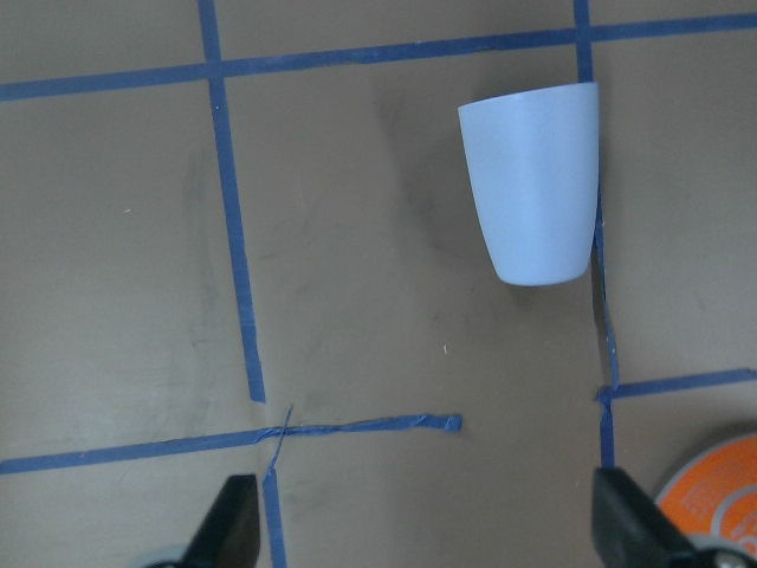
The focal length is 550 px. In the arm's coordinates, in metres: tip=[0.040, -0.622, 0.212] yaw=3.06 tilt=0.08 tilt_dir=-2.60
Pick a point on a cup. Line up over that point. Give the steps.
Cup: pixel (532, 141)
Where the gripper would land: (380, 355)
Offset right in the picture ≈ 0.078 m
Offset up in the picture ≈ 0.125 m
Picture right, in the arm's axes = (cos(yaw), sin(yaw)) = (cos(3.06), sin(3.06)) = (-0.997, 0.082)
Picture up, in the arm's axes = (-sin(yaw), cos(yaw)) = (-0.082, -0.997)
Move = offset right · picture right + offset up · picture up = 0.078 · (-0.997, 0.082) + 0.125 · (-0.082, -0.997) = (-0.088, -0.118) m
Goal = tip + move = (0.040, -0.622) + (-0.088, -0.118) = (-0.048, -0.740) m
Distance to move = √((-0.088)² + (-0.118)²) = 0.147 m
Lined up before the move (within 0.02 m)? 0.147 ≥ 0.02, so no
